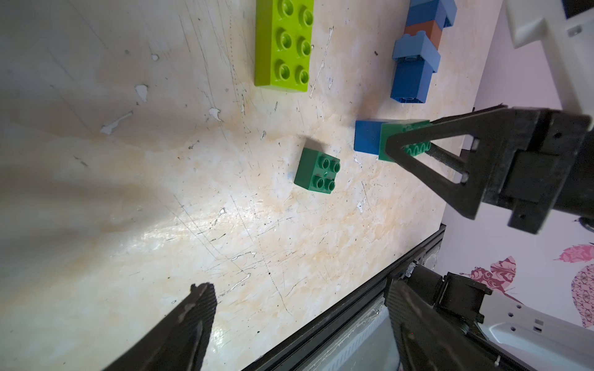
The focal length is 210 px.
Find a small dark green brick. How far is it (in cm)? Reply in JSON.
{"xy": [318, 168], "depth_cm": 17.3}
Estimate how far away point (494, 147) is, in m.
0.124
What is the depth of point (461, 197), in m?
0.142
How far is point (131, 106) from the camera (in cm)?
9.9
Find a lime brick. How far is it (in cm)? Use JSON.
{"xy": [283, 17], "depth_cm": 11.9}
